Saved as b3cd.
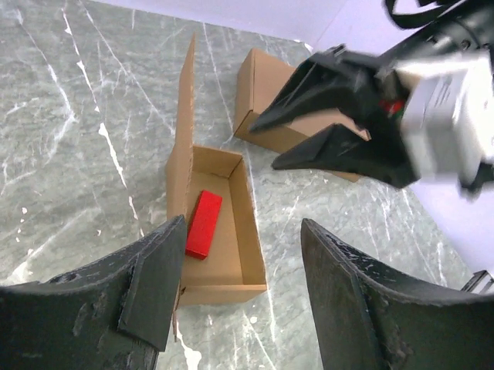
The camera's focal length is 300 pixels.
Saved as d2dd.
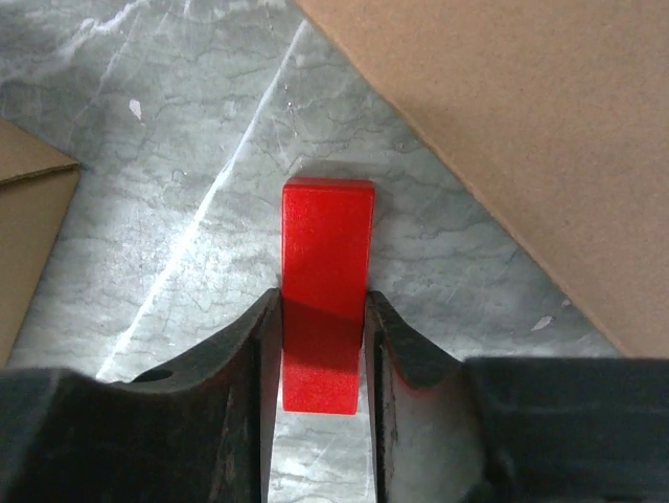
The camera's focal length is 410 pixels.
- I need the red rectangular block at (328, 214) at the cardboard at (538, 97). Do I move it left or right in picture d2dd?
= right
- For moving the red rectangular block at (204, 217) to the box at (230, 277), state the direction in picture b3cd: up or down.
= down
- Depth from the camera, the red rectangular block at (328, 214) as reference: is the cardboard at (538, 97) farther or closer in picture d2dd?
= closer
